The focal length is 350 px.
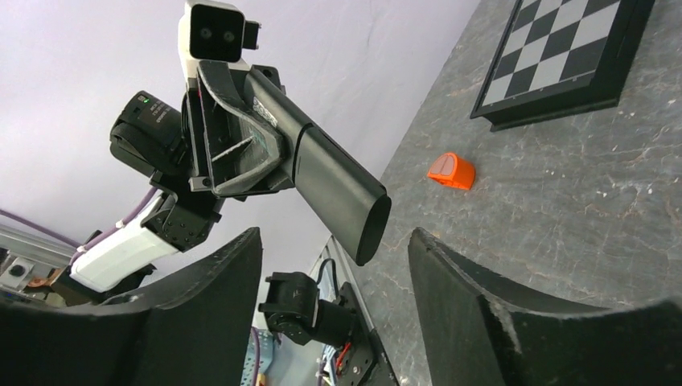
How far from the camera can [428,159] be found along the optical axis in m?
0.579

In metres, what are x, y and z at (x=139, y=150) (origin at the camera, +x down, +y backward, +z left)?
(-0.039, -0.311, 0.180)

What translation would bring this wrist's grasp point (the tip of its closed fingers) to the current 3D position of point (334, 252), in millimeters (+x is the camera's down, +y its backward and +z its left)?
(114, -637, 10)

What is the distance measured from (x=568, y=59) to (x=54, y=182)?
887mm

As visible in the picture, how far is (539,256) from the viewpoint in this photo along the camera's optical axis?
31.4cm

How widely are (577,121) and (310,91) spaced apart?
0.513 m

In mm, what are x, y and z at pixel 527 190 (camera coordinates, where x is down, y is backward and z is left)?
(-3, -358, -195)

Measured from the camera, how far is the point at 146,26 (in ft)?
2.121

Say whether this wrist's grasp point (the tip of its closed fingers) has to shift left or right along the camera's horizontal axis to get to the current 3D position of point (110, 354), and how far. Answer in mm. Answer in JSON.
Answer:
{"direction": "left", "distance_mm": 34}

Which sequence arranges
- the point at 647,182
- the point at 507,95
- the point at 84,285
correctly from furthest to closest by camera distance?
the point at 84,285 > the point at 507,95 > the point at 647,182

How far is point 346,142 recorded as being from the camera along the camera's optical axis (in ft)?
2.556

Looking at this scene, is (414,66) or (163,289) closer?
(163,289)

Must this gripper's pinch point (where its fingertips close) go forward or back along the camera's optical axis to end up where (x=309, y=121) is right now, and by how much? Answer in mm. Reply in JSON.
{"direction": "forward", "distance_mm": 31}

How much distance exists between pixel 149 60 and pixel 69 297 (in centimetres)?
44.7

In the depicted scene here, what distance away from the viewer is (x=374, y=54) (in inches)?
28.88

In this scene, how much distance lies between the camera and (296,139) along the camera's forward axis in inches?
7.15

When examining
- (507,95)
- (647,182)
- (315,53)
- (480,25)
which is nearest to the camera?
(647,182)

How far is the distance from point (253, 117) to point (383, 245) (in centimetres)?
42.4

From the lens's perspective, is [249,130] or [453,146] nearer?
[249,130]

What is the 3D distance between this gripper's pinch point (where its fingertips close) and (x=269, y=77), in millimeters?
175

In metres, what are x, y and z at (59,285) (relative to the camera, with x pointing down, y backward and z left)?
(0.118, -0.442, 0.358)

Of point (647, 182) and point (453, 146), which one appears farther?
point (453, 146)

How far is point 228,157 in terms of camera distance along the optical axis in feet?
0.785

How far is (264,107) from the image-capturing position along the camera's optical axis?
21.2 centimetres

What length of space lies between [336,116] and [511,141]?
41.8 centimetres

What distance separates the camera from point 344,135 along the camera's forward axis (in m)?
0.774

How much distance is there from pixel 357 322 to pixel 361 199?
439mm
